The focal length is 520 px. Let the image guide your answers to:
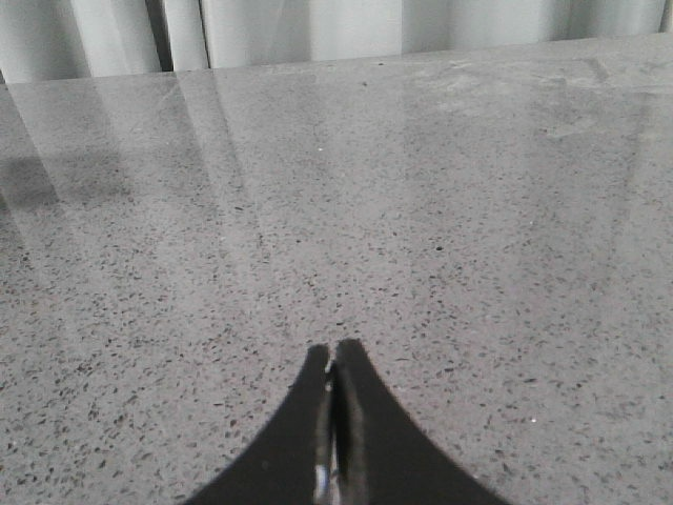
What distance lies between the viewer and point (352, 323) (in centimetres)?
21.9

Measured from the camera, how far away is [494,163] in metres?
0.340

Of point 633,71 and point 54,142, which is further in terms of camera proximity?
point 633,71

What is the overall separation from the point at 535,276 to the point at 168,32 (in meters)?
0.528

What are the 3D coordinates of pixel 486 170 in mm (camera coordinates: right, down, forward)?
(98, -44, 332)

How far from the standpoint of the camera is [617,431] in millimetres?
166

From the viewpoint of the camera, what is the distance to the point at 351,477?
80 millimetres

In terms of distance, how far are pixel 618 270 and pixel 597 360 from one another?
61 millimetres

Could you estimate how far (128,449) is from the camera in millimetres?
175

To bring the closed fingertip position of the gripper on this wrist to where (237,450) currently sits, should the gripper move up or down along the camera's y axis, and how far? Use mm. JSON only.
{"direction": "down", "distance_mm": 37}

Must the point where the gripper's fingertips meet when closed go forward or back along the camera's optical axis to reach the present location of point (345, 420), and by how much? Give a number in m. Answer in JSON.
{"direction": "back", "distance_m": 0.028}

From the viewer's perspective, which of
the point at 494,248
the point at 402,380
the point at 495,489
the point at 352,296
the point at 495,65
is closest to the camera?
the point at 495,489

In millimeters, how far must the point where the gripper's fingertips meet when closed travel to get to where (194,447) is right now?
84

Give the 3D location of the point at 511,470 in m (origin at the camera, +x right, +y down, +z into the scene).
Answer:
(0.054, 0.069, 0.157)

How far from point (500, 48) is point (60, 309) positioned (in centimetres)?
53.9

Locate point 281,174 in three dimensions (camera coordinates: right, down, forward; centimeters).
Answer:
(-3.6, -4.5, 35.5)

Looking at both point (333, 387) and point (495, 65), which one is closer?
point (333, 387)

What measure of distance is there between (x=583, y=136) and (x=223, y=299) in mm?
276

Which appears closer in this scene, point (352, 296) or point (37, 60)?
point (352, 296)

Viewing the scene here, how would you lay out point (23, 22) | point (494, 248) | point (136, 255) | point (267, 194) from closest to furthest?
point (494, 248) < point (136, 255) < point (267, 194) < point (23, 22)

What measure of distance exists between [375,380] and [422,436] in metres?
0.018

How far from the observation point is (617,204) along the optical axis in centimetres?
28.3

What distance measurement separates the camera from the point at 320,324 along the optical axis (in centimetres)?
22.0

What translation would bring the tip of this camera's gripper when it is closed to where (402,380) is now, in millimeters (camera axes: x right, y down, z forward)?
(22, 19, 74)

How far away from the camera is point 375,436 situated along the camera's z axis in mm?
76

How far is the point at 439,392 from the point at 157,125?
1.220ft

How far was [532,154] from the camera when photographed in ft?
1.141
